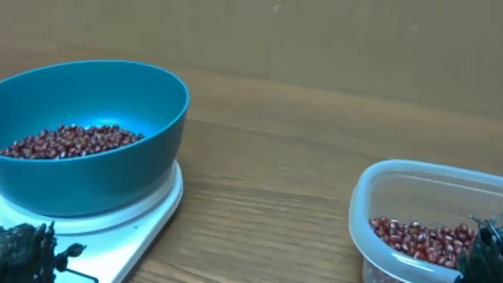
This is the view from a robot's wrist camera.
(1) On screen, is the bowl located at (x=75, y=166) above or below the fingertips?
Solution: above
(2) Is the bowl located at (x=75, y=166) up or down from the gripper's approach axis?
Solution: down
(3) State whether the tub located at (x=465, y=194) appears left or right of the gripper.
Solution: right
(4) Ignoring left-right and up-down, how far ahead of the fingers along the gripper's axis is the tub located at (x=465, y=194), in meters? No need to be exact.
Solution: roughly 0.20 m
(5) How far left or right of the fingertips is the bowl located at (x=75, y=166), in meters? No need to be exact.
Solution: 0.12 m to the left
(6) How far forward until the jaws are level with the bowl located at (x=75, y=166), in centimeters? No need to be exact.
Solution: roughly 15 cm
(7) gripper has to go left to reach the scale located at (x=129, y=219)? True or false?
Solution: true
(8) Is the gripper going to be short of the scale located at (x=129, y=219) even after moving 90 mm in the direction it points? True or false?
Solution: true
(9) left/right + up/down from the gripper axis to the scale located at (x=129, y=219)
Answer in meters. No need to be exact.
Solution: 0.10 m to the left and 0.15 m down
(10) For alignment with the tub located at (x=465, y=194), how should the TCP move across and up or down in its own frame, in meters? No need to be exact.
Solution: 0.16 m to the right and 0.14 m down
